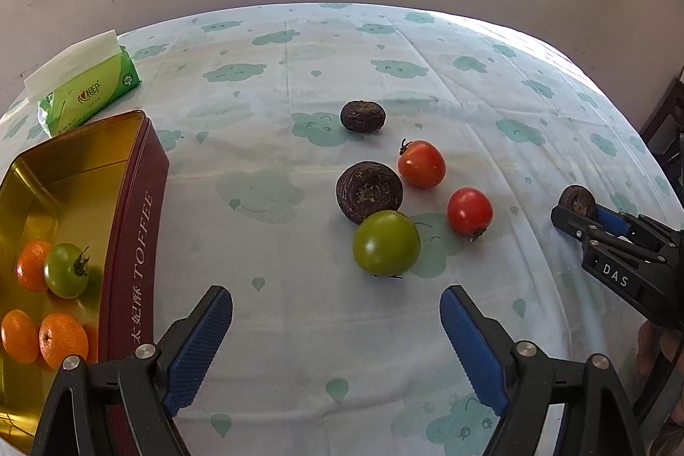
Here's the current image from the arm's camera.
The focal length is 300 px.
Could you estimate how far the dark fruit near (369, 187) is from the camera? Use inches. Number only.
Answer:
6.9
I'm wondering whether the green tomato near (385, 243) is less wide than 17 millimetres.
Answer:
No.
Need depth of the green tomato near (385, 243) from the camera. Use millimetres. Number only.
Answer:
146
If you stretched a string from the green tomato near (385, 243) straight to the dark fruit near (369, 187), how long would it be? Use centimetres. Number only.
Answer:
4.1
